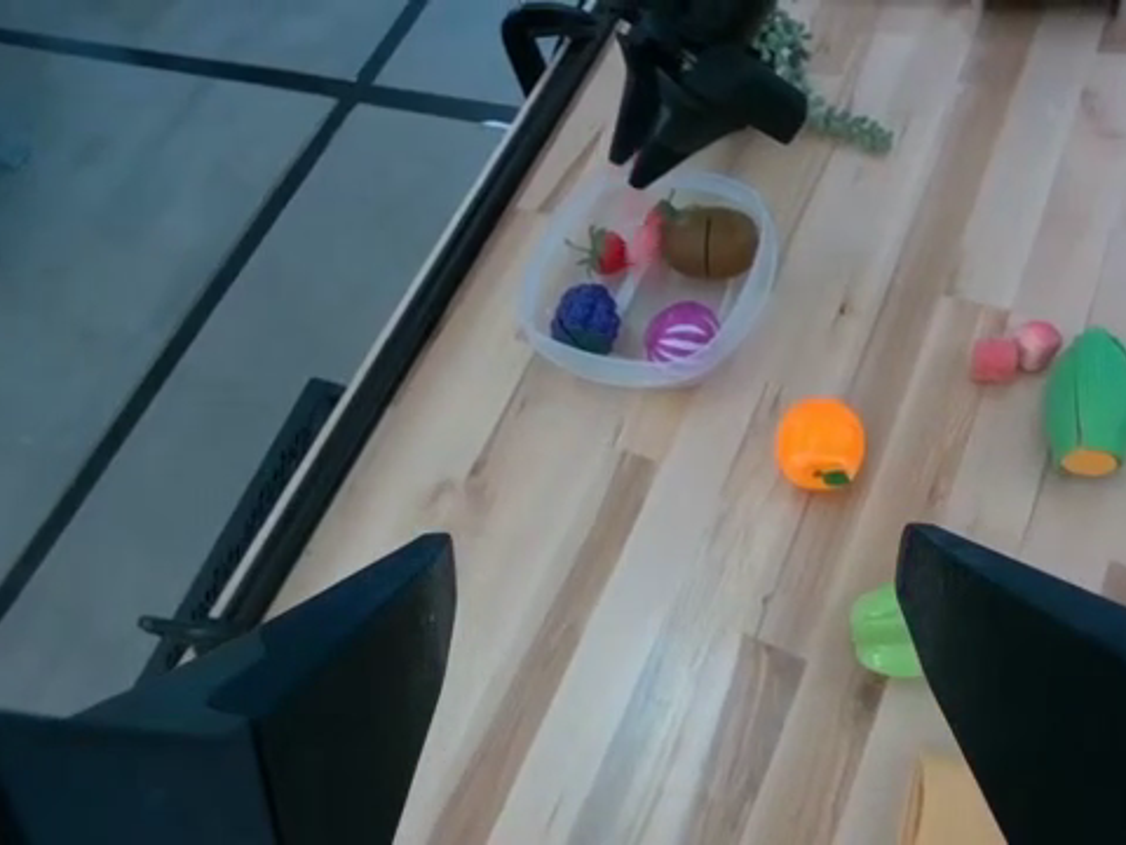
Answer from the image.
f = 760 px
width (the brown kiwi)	6.5 centimetres
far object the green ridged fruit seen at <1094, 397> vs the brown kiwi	the brown kiwi
